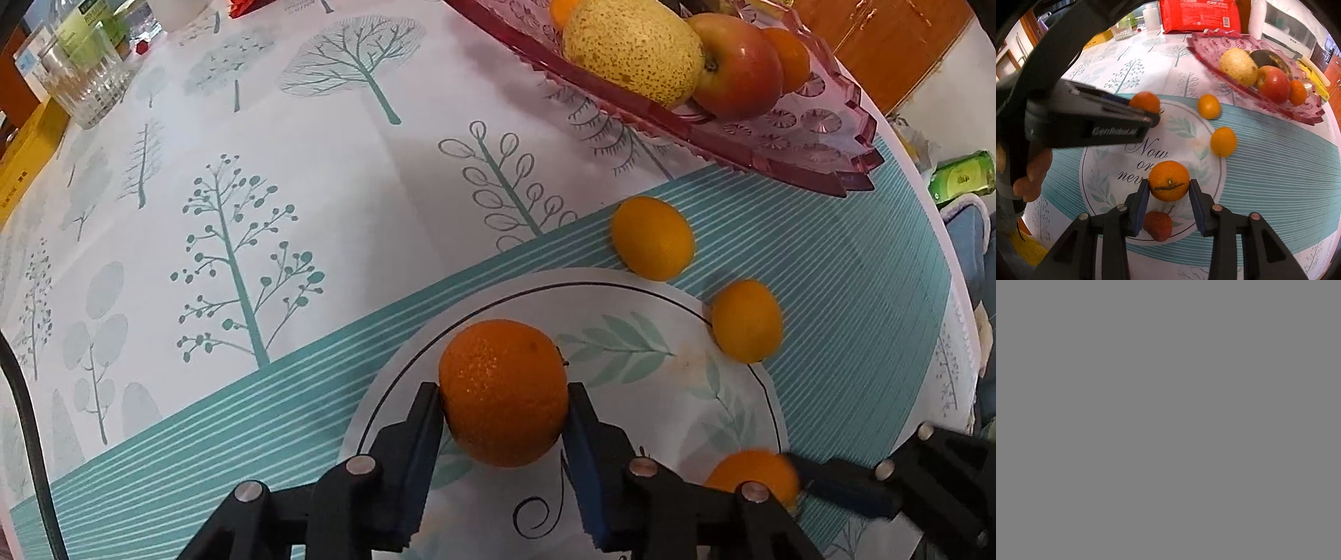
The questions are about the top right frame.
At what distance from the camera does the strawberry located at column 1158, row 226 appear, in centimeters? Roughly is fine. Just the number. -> 11
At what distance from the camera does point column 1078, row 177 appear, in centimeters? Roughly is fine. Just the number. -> 16
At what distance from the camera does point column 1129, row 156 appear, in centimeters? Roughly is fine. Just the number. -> 17
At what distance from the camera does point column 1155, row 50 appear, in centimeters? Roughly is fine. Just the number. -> 28
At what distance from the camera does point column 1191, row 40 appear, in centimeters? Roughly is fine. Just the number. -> 16
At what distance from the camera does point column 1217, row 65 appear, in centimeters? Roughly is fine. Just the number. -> 19
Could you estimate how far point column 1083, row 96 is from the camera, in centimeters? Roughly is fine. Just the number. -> 7
